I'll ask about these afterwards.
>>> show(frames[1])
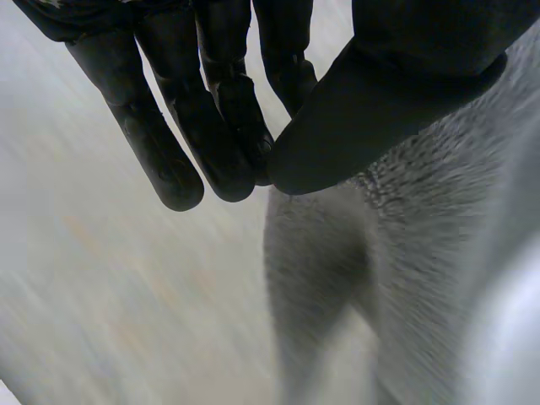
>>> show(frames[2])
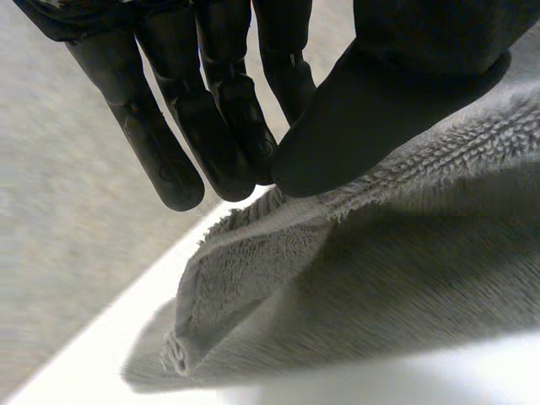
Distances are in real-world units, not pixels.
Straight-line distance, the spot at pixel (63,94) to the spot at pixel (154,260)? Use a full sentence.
As the crow flies, the spot at pixel (63,94) to the spot at pixel (154,260) is 29.9 cm.
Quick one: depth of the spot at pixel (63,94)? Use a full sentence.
In camera coordinates, the spot at pixel (63,94) has a depth of 50.9 cm.
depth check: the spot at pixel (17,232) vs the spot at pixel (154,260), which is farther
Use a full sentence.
Comparing the spot at pixel (17,232) with the spot at pixel (154,260), the object at greater depth is the spot at pixel (154,260).
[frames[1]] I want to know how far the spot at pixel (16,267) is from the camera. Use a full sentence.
The spot at pixel (16,267) has a depth from the camera of 52.7 cm.
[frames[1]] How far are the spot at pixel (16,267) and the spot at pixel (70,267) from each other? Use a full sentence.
The 3D distance between the spot at pixel (16,267) and the spot at pixel (70,267) comes to 8.1 cm.
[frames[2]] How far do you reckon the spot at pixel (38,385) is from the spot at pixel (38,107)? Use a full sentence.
The Euclidean distance from the spot at pixel (38,385) to the spot at pixel (38,107) measures 38.9 cm.
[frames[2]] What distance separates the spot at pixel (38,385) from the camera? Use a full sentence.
The camera sees the spot at pixel (38,385) at a depth of 42.7 cm.
